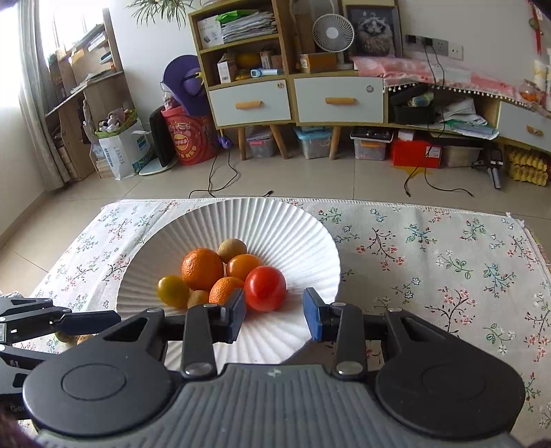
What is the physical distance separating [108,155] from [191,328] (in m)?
1.684

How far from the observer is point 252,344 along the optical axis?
176 millimetres

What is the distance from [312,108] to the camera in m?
0.949

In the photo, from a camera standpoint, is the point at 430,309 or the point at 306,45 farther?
the point at 306,45

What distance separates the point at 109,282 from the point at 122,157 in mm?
1378

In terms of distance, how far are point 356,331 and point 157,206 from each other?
1.307 feet

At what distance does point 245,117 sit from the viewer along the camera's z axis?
105.0cm

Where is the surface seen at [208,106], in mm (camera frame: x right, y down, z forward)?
(-325, -637, 1142)

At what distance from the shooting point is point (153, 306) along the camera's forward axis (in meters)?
0.215

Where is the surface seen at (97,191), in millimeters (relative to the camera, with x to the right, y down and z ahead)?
(-1180, -287, 1412)

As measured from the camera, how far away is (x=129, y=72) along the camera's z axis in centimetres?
124.2

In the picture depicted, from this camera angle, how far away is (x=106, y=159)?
135.7 centimetres

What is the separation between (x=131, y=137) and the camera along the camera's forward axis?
1310 mm

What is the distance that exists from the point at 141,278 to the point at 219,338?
0.181 metres

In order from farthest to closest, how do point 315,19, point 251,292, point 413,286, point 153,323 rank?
point 315,19 → point 413,286 → point 251,292 → point 153,323

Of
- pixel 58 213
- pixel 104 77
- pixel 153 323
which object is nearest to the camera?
pixel 153 323

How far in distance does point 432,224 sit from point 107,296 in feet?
1.344

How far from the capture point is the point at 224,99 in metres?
1.007

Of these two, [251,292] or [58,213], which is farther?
[58,213]

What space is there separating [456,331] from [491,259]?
111 mm

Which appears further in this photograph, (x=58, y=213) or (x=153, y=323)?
(x=58, y=213)

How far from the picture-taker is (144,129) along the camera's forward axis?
1389 millimetres

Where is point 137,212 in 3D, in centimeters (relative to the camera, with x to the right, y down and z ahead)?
(-23.5, -3.7, 40.2)
